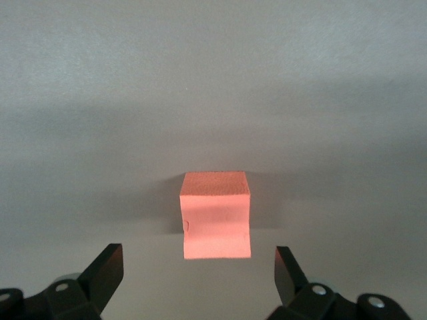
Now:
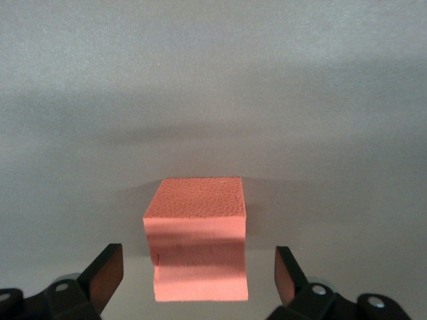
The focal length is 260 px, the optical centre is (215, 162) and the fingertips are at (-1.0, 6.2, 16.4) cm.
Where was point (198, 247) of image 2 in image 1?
[216, 217]
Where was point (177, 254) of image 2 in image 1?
[202, 221]
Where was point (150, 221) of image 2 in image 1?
[185, 198]
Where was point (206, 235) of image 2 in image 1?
[223, 208]
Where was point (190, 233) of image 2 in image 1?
[212, 206]
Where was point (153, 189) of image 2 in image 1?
[180, 180]
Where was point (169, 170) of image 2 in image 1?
[191, 166]
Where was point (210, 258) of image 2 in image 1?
[225, 224]
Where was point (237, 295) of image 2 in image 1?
[243, 252]
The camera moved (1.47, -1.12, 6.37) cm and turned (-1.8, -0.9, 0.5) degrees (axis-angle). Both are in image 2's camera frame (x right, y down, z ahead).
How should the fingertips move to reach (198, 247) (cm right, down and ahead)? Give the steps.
Same point in image 1: (216, 217)
Lens distortion: small
Without the rotation = (216, 217) rotated by (1.8, 0.9, -0.5) degrees = (221, 209)
Parallax in y = 209 - 247 = -38 px
Pixels from centre = 209 - 162 = 47 px
Depth = (focal length · move down - pixels from centre · move ahead) / parallax = (260 · (-1.12) - 47 · 6.37) / (-38) = (-291.2 - 299.39) / (-38) = -590.59 / (-38) = 15.5 cm
Right of the camera = (x - centre x) · depth / focal length = (198 - 215) · 15.5 / 260 = -1.0 cm
Down from the camera = (y - centre y) · depth / focal length = (247 - 162) · 15.5 / 260 = 5.1 cm
From the fingertips = (right, down, depth) - fingertips = (-1.0, 5.1, 15.5) - (-1.0, 6.2, 16.4) = (0.0, -1.1, -0.9) cm
Is that point where the fingertips would close? maybe
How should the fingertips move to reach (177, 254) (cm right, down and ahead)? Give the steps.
Same point in image 1: (202, 221)
Lens distortion: small
Without the rotation = (202, 221) rotated by (1.8, 0.9, -0.5) degrees = (207, 213)
Parallax in y = 213 - 254 = -41 px
Pixels from centre = 213 - 162 = 51 px
Depth = (focal length · move down - pixels from centre · move ahead) / parallax = (260 · (-1.12) - 51 · 6.37) / (-41) = (-291.2 - 324.87) / (-41) = -616.07 / (-41) = 15.0 cm
Right of the camera = (x - centre x) · depth / focal length = (177 - 215) · 15.0 / 260 = -2.2 cm
Down from the camera = (y - centre y) · depth / focal length = (254 - 162) · 15.0 / 260 = 5.3 cm
From the fingertips = (right, down, depth) - fingertips = (-2.2, 5.3, 15.0) - (-1.0, 6.2, 16.4) = (-1.2, -0.9, -1.4) cm
Is that point where the fingertips would close? maybe
